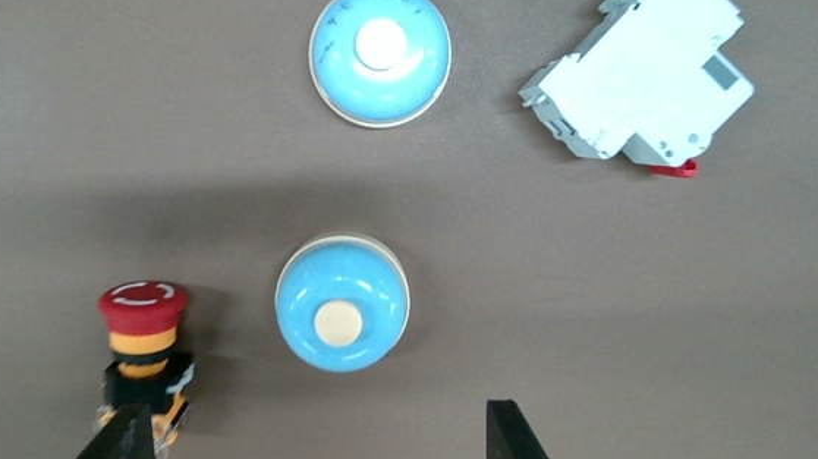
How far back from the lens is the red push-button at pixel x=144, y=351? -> ~0.252 m
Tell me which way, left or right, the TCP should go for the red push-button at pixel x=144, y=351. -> left
